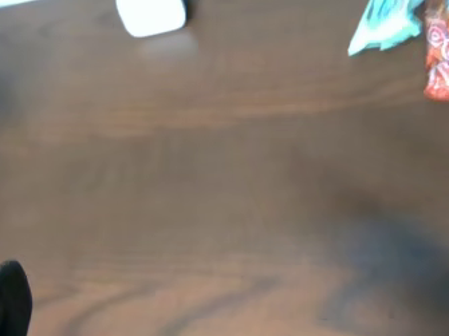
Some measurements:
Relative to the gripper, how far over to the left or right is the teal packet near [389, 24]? Should be 16.6 cm right.
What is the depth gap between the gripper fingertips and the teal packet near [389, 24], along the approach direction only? Something like 41.6 cm.
